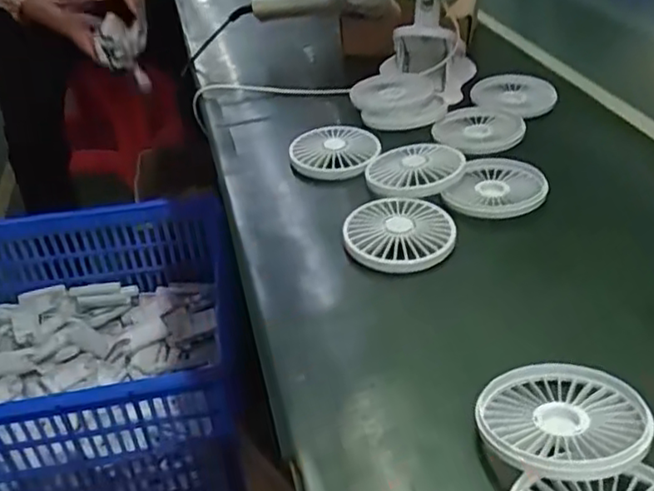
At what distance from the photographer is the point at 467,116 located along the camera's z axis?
0.680 meters

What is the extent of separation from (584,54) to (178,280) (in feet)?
3.618

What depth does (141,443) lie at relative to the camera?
91.7 centimetres

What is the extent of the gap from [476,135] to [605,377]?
330 mm

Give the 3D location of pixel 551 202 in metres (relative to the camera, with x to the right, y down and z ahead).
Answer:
(0.198, -0.038, 0.561)

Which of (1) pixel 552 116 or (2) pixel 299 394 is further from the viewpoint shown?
(1) pixel 552 116

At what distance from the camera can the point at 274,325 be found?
1.448ft

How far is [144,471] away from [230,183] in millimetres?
550

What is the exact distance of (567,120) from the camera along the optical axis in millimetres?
664

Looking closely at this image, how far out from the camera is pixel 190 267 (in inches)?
48.86

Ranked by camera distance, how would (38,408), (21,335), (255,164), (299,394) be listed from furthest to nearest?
(21,335), (38,408), (255,164), (299,394)

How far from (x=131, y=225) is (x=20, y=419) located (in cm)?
46.3

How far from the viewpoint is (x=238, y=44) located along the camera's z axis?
87.9 centimetres

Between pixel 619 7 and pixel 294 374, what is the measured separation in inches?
54.50

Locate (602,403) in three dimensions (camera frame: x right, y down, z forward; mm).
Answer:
(154, 88, 356)

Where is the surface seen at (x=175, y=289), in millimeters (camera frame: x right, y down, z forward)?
(-295, 85, 1241)

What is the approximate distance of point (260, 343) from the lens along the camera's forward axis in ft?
1.445

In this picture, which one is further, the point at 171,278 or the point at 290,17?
the point at 171,278

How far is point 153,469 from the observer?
948 mm

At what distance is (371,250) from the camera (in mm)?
485

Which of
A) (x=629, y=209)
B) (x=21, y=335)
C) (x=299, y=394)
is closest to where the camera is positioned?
(x=299, y=394)

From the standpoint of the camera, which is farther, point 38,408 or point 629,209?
point 38,408

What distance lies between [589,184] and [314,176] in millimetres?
250
